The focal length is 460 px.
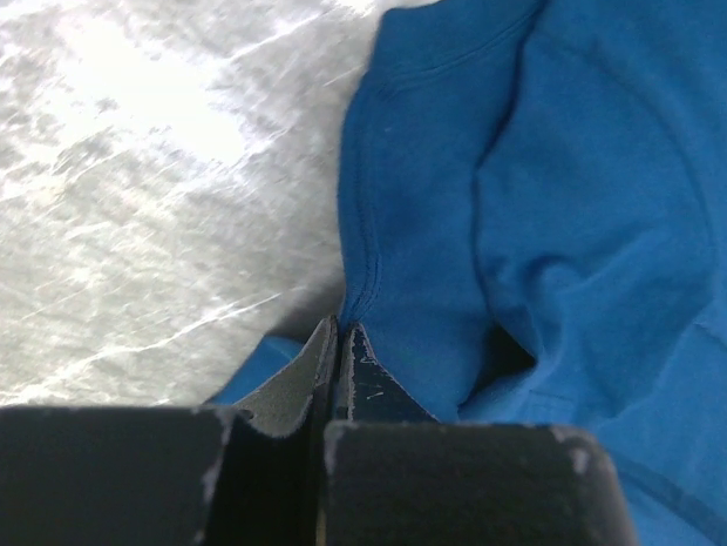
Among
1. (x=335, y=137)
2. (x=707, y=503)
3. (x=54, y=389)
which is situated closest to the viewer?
(x=335, y=137)

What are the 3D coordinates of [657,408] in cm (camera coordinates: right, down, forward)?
(19.5, 8.9, 30.0)

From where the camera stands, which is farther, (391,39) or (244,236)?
(244,236)

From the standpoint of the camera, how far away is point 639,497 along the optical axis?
1.133 feet

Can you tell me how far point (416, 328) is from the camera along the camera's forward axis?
0.820 feet

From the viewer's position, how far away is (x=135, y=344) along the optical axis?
9.66 inches

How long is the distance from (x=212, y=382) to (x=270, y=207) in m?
0.114

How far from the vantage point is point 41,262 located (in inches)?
8.48

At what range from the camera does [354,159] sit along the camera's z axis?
20.7cm

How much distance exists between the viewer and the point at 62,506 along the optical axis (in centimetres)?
3.0

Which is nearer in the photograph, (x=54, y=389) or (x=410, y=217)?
(x=410, y=217)

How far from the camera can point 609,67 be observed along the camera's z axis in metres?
0.198

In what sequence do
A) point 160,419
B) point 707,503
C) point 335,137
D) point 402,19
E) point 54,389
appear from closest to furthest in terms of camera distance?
point 160,419, point 402,19, point 335,137, point 54,389, point 707,503

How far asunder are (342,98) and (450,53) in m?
0.048

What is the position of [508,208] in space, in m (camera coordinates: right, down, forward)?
(0.071, -0.032, 0.226)

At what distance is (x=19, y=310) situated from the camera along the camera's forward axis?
8.93 inches

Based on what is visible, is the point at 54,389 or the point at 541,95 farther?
the point at 54,389

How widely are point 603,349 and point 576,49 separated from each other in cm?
16.5

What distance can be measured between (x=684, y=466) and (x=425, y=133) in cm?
32.2

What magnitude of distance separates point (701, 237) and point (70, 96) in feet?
1.010

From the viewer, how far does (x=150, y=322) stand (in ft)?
0.785

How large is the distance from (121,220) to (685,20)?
26.1cm

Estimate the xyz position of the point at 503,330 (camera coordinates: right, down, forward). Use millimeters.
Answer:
(79, 32, 258)
